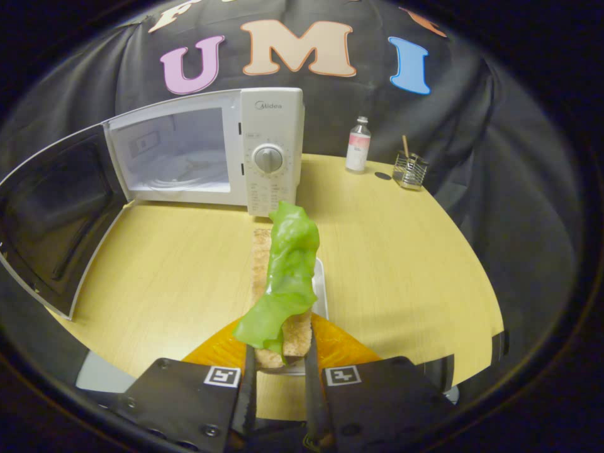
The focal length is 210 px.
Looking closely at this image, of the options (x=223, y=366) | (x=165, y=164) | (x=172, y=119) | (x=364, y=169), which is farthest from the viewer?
(x=364, y=169)

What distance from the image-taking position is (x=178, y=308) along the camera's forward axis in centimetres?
21.2

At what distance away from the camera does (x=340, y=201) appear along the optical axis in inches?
17.90

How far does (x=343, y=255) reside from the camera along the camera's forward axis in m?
0.324

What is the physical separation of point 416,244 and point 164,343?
462mm

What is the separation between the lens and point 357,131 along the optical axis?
50.0cm

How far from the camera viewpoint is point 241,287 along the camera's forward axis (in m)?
0.255

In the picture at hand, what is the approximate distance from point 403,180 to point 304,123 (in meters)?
0.376

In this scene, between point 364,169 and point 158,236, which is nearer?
point 158,236

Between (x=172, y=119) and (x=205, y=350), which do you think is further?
(x=172, y=119)

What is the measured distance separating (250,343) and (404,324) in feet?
0.772

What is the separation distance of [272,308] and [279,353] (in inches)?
1.21

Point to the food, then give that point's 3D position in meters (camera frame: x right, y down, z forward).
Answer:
[284,277], at (-0.009, 0.032, 0.109)

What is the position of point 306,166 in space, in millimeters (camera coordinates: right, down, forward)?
(18, -208, 591)

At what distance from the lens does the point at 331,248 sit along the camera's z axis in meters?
0.334

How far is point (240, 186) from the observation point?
353 millimetres

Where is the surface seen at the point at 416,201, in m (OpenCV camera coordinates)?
(0.320, -0.079, 0.493)

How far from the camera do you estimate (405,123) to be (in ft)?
1.796
